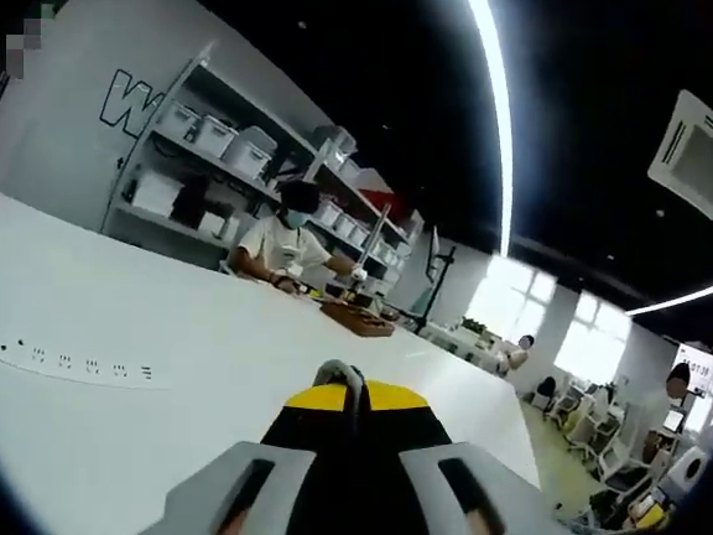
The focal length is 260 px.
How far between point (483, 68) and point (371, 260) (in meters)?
3.41

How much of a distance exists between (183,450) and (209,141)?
199.3 cm

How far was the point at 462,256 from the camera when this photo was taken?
18.247 feet

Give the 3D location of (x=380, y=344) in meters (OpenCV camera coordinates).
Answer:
(0.100, 0.320, 1.049)

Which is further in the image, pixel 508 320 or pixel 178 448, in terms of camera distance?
pixel 508 320

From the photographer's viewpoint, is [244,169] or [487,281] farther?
[487,281]

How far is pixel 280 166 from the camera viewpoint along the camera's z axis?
8.889 feet

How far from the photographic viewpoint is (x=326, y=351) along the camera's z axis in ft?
2.32

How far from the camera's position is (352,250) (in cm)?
380.1

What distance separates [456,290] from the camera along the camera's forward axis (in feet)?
17.82

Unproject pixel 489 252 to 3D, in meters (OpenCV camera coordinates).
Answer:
(2.980, -0.345, 5.328)

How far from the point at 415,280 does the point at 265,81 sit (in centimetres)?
456.3

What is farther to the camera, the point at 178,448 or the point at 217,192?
the point at 217,192

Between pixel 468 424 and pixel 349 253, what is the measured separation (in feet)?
11.15

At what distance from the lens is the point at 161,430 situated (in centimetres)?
18.1

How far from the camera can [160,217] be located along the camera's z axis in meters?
1.45

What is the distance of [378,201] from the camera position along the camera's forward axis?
14.204 feet

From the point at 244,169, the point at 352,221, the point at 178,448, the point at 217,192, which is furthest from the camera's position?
the point at 352,221

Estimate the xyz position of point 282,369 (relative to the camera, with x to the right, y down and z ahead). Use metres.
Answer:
(-0.148, 0.206, 0.486)

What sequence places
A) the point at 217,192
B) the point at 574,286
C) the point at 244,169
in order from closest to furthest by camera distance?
the point at 244,169 → the point at 217,192 → the point at 574,286

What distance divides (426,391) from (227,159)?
210.7 centimetres

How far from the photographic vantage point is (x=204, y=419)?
24.4 centimetres

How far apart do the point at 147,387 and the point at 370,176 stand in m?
4.25
